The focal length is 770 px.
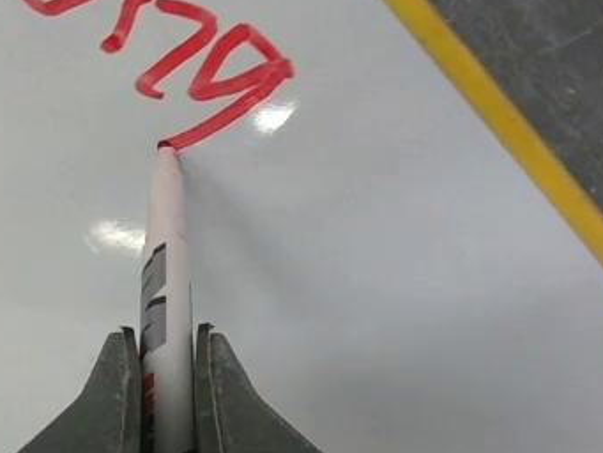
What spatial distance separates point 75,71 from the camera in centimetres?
17.4

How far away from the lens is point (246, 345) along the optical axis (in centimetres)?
19.5

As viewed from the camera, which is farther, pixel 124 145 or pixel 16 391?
pixel 16 391

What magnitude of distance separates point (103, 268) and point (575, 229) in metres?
0.111

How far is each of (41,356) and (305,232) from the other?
0.291 ft

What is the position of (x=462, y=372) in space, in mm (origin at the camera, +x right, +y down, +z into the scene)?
(37, 35, 187)

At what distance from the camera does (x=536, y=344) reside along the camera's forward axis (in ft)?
0.594

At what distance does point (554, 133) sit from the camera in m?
0.405

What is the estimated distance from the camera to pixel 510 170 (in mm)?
167

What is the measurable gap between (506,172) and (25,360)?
5.48 inches

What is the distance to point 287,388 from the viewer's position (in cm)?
19.8

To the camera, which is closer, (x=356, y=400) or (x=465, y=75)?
(x=465, y=75)

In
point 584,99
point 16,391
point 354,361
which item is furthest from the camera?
point 584,99

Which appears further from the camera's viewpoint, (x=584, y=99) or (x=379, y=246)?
(x=584, y=99)

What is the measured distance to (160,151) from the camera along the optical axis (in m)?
0.178

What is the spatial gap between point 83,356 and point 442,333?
3.81 inches

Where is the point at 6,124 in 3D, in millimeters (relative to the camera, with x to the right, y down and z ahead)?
(-74, -25, 183)

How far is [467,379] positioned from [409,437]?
0.023 metres

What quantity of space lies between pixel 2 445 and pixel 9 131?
10.5 centimetres

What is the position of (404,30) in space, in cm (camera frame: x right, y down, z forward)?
(2.0, -3.9, 16.0)

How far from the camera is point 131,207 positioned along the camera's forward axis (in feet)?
0.611

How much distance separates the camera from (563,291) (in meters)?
0.175

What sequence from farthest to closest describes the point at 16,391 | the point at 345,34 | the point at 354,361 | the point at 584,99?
the point at 584,99 → the point at 16,391 → the point at 354,361 → the point at 345,34
